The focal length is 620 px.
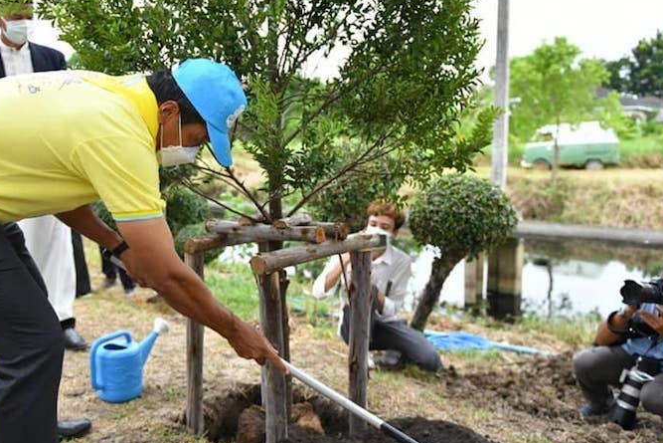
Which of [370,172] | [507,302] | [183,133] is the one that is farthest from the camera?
[507,302]

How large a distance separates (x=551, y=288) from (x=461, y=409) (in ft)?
23.2

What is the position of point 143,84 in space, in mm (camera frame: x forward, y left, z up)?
(1981, 613, 448)

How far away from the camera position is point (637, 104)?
4802 centimetres

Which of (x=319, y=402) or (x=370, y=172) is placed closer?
(x=370, y=172)

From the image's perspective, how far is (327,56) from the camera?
2710 millimetres

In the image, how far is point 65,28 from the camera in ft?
7.48

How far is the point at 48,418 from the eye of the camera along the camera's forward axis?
6.24 feet

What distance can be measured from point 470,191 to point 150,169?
3701 millimetres

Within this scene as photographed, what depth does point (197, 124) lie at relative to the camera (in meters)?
2.00

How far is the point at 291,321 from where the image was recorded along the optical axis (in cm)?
562

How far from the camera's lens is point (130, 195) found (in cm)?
175

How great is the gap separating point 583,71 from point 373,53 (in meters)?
13.7

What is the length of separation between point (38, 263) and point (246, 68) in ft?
7.24

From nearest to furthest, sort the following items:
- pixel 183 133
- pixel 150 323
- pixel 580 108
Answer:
pixel 183 133, pixel 150 323, pixel 580 108

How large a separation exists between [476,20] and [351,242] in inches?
42.9

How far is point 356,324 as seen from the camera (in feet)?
10.1

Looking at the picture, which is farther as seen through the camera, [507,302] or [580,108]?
[580,108]

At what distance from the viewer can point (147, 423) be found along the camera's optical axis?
3.04 metres

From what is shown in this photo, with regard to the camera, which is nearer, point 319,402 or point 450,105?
point 450,105

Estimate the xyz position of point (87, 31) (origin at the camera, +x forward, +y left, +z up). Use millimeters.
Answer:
(2322, 937, 731)

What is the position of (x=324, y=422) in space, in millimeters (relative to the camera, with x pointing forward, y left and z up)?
(3535, 42, -1148)

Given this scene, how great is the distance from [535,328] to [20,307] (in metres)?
6.26
